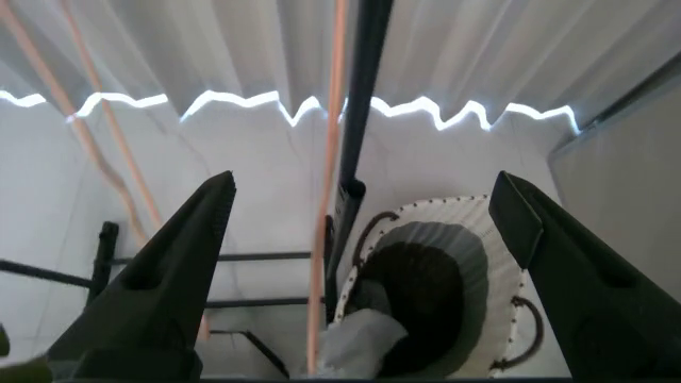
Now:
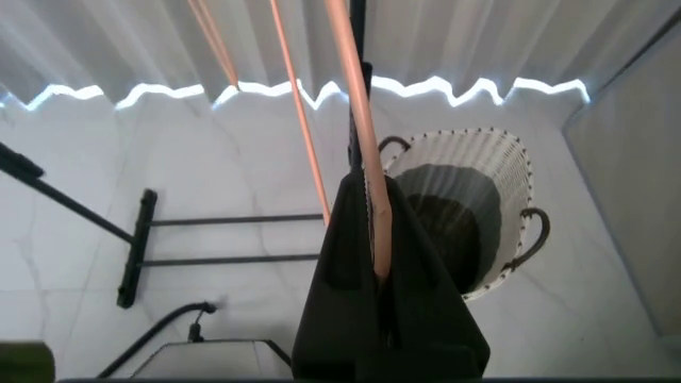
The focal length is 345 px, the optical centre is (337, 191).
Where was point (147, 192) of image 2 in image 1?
[107, 225]
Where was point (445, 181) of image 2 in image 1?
[431, 235]
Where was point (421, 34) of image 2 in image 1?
[412, 58]
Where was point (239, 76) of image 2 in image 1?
[210, 84]
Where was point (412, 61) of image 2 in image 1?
[401, 81]
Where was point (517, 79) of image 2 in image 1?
[509, 105]
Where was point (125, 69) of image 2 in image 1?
[77, 80]
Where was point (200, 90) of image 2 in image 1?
[164, 100]
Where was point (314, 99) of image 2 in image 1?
[292, 114]
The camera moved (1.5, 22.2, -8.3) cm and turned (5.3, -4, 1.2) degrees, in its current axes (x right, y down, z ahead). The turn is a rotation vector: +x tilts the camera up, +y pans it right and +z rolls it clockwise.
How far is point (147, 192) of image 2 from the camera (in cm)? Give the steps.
In image 1: (107, 225)
Lens distortion: small
With the camera's turn undone = (107, 225) rotated by (-5.3, 4, -1.2) degrees = (139, 260)
Parallax in y = 260 - 192 = 68 px
Pixels from centre = 260 - 191 = 69 px
Depth = (focal length × move down - pixels from centre × move ahead) / parallax = (345 × 22.2 - 69 × (-8.3)) / 68 = (7659 - (-572.7)) / 68 = 8231.7 / 68 = 121.1 cm
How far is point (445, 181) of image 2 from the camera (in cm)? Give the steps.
In image 1: (431, 235)
Lens distortion: small
With the camera's turn undone = (431, 235) rotated by (-5.3, 4, -1.2) degrees = (460, 267)
Parallax in y = 267 - 181 = 86 px
Pixels from centre = 267 - 191 = 76 px
Depth = (focal length × move down - pixels from centre × move ahead) / parallax = (345 × 22.2 - 76 × (-8.3)) / 86 = (7659 - (-630.8)) / 86 = 8289.8 / 86 = 96.4 cm
